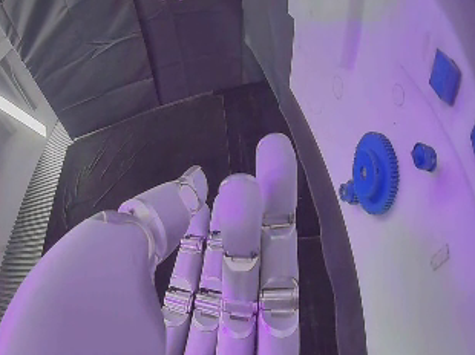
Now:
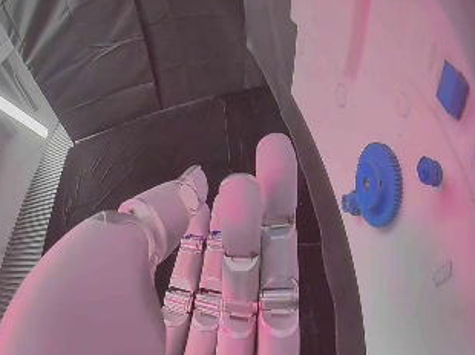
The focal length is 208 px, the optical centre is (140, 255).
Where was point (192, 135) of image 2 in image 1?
[191, 131]
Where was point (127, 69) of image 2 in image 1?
[126, 66]
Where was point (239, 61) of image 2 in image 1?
[238, 57]
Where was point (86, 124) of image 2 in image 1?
[85, 122]
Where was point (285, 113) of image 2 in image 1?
[284, 107]
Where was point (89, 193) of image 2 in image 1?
[89, 190]
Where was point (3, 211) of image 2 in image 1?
[3, 210]
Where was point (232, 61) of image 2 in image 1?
[230, 57]
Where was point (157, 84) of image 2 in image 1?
[155, 81]
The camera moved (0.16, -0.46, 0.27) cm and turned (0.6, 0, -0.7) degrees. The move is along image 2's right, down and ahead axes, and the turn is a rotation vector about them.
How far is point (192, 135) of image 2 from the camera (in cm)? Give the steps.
Match in image 1: (191, 131)
Lens distortion: too large to triangulate
Estimated depth ≈ 98.5 cm
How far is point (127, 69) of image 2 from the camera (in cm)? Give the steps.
Match in image 1: (126, 66)
Lens distortion: too large to triangulate
Estimated depth ≈ 98.4 cm
